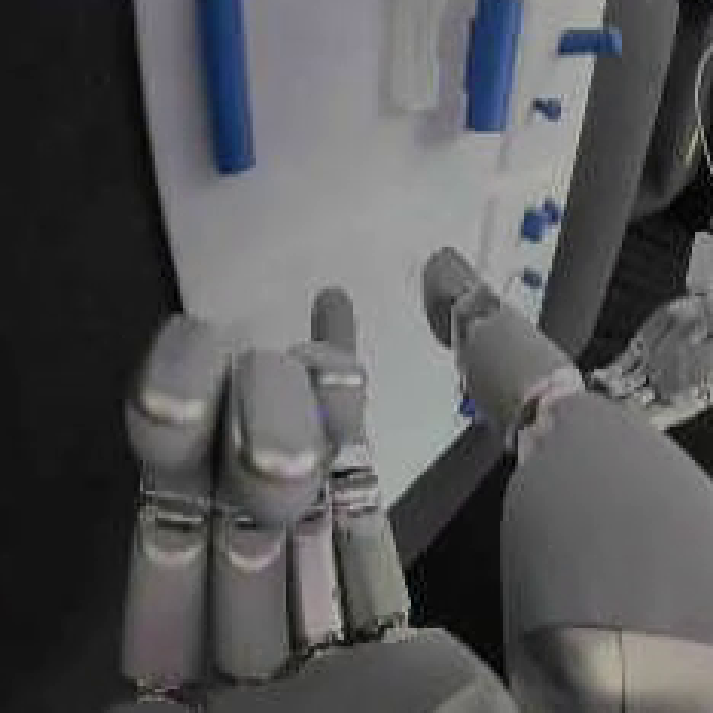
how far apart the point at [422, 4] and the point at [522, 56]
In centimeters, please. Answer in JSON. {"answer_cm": 10.0}
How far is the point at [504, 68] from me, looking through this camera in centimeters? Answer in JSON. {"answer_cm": 18.2}
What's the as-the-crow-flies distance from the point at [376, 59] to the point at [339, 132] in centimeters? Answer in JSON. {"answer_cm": 3.2}
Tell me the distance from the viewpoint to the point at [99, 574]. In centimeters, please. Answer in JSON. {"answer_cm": 17.2}
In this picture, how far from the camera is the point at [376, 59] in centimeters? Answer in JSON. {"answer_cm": 16.9}
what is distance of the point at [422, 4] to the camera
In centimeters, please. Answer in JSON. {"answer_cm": 16.8}
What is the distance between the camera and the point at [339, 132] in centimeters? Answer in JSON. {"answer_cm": 17.4}
